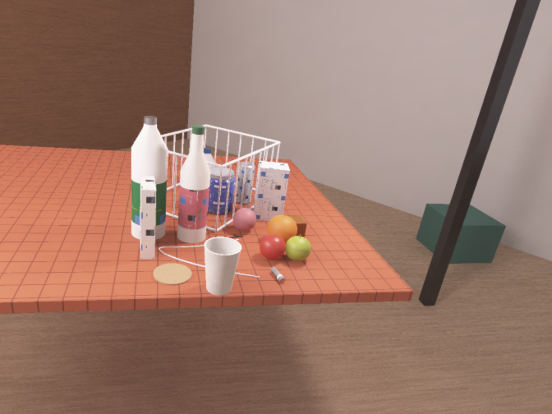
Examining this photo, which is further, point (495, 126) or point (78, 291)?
point (495, 126)

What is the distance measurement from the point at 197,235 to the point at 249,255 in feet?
0.477

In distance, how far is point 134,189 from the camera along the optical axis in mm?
1005

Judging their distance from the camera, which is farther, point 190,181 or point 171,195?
point 171,195

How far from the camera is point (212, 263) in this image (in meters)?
0.841

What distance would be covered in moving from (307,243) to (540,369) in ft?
5.147

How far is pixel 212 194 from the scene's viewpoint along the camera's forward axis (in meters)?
1.226

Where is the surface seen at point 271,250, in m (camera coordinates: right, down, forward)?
(-0.012, 0.106, 1.016)

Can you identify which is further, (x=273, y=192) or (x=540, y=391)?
(x=540, y=391)

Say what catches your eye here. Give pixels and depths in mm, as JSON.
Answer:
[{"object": "coaster", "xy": [172, 273], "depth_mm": 919}, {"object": "box", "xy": [148, 217], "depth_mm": 924}, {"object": "can", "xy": [246, 182], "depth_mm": 1324}, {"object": "cup", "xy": [221, 264], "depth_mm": 837}]

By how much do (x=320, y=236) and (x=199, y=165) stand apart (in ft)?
1.399

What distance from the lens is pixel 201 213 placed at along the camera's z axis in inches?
41.27

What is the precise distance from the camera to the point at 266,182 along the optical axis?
1211mm

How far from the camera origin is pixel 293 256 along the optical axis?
1036 mm

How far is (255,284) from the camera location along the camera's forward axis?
0.936 meters

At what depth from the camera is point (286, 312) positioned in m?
2.044

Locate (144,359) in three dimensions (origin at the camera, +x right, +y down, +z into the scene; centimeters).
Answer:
(-52.7, 61.3, 162.3)

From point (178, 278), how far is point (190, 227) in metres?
0.178
